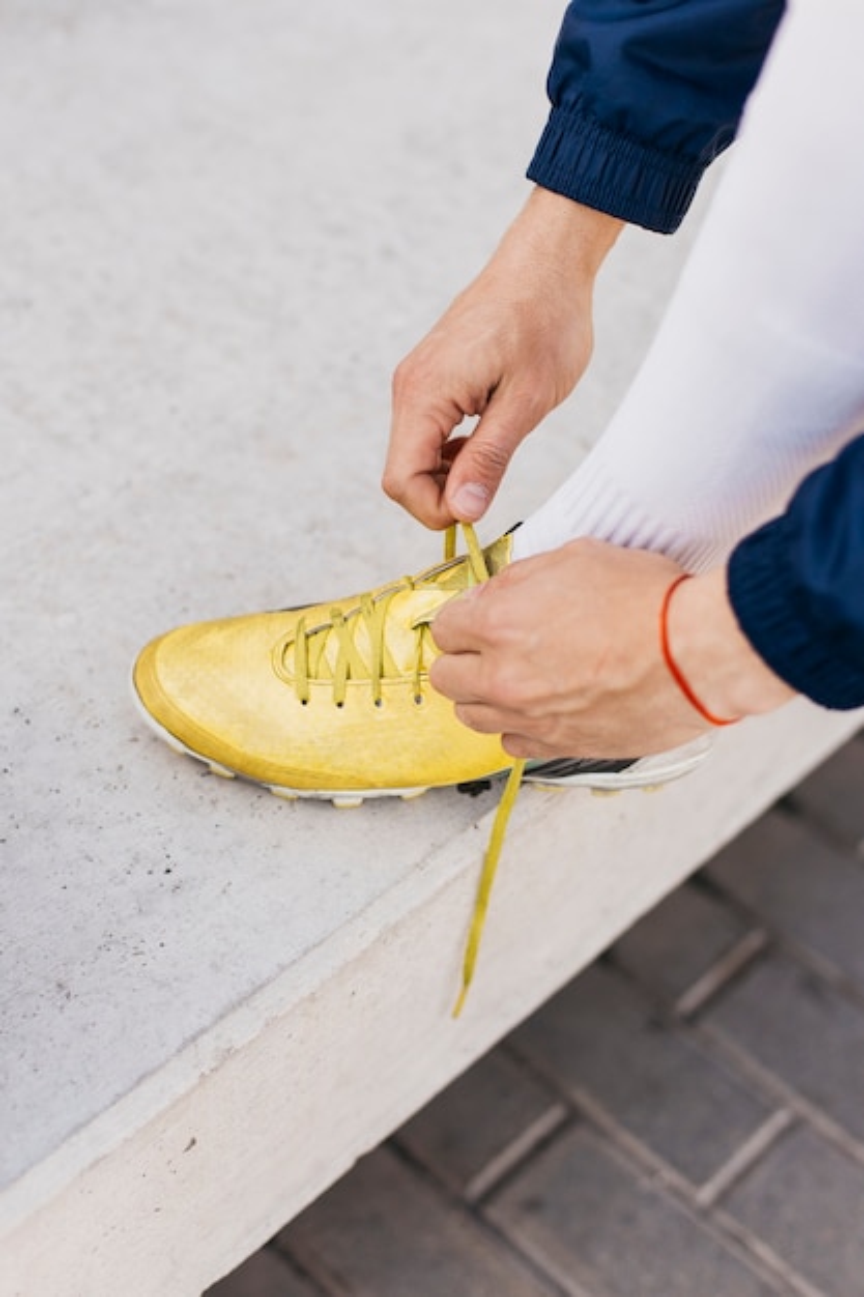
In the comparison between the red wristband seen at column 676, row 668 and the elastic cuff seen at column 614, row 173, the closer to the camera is the red wristband.
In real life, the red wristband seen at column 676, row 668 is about 59mm long.
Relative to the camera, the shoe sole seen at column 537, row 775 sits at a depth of 1159mm.
